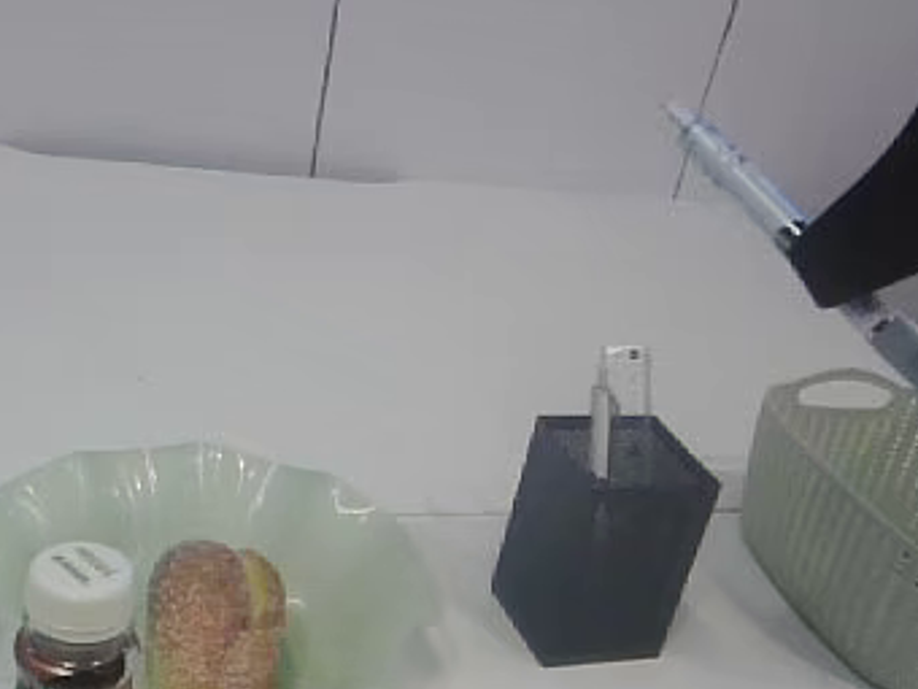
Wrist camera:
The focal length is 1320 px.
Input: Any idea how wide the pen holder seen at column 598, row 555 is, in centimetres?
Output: 9.4 centimetres
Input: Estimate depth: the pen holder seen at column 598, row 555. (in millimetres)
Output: 649 millimetres
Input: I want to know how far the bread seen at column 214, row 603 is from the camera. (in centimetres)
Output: 57.3 centimetres
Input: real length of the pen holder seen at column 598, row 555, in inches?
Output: 5.2 inches
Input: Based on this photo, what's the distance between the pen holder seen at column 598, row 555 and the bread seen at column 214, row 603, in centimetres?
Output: 19.4 centimetres
